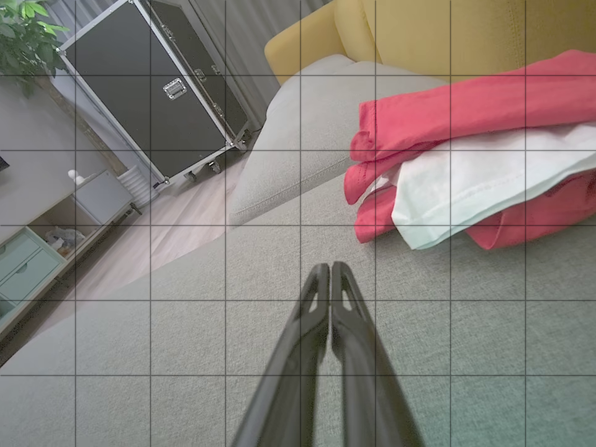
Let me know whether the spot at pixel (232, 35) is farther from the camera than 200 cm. yes
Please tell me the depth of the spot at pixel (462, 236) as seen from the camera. The z-distance from the camera to the spot at pixel (462, 236) is 19.5 cm.
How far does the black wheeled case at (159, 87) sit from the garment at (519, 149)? Going straight from the garment at (519, 149) to the black wheeled case at (159, 87) covers 271.7 cm.
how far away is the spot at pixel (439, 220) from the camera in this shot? Looking through the camera, the spot at pixel (439, 220) is about 17.5 cm away.
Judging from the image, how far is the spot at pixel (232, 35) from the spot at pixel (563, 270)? The direct distance between the spot at pixel (232, 35) and the spot at pixel (563, 270) works out to 369.8 cm.
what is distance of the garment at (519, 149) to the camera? The z-distance from the camera to the garment at (519, 149) is 16.5 cm.
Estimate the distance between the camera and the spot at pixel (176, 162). Looking through the camera, the spot at pixel (176, 162) is about 271.7 cm away.
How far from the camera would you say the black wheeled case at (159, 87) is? The black wheeled case at (159, 87) appears at a camera distance of 243.2 cm.
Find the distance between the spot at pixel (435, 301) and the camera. The distance from the camera to the spot at pixel (435, 301) is 16.8 cm.
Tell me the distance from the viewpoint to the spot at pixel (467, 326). The distance from the camera to the spot at pixel (467, 326) comes out to 14.8 cm.
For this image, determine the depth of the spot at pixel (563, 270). In camera coordinates, the spot at pixel (563, 270) has a depth of 14.5 cm.
